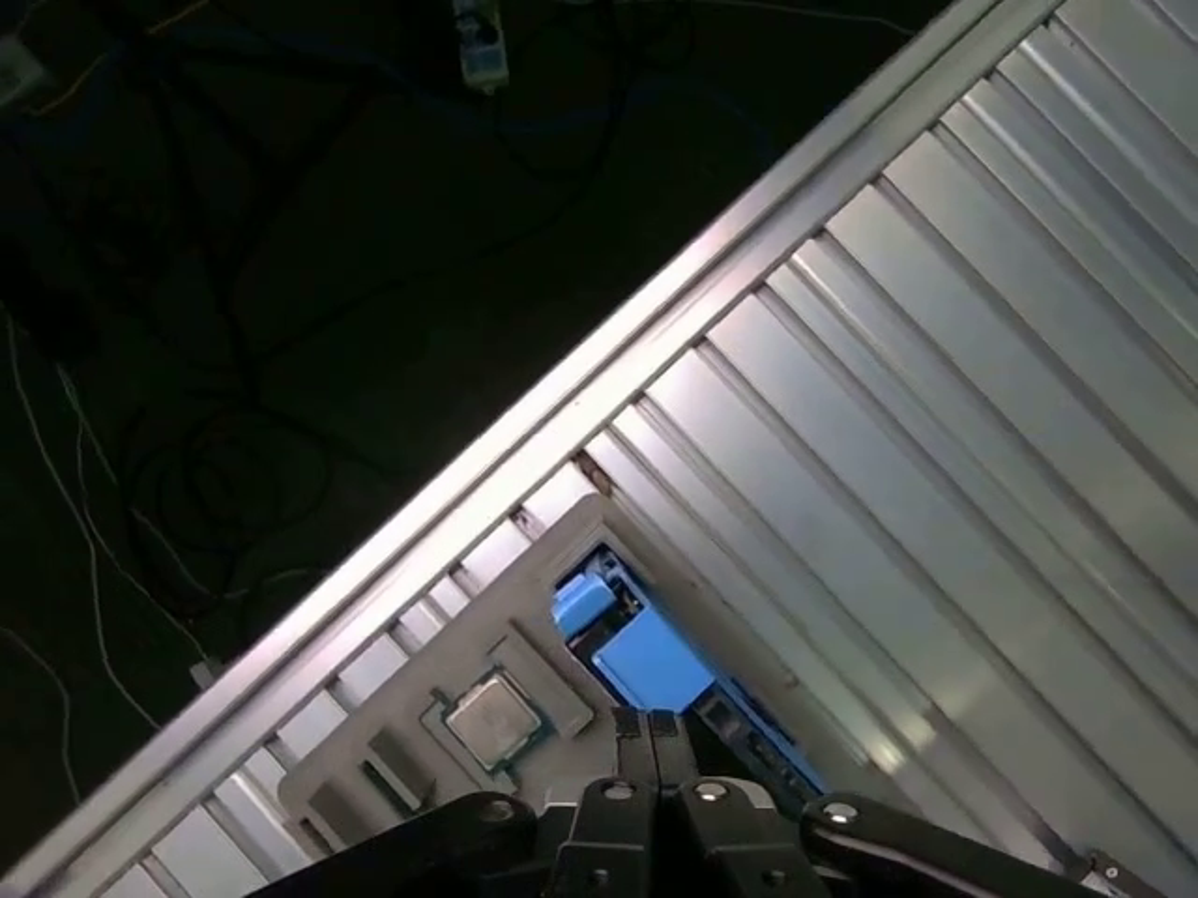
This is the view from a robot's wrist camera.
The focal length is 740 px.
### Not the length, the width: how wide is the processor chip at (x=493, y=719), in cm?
It's about 3.2 centimetres across.

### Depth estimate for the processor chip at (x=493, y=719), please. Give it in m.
Somewhere near 0.327 metres.

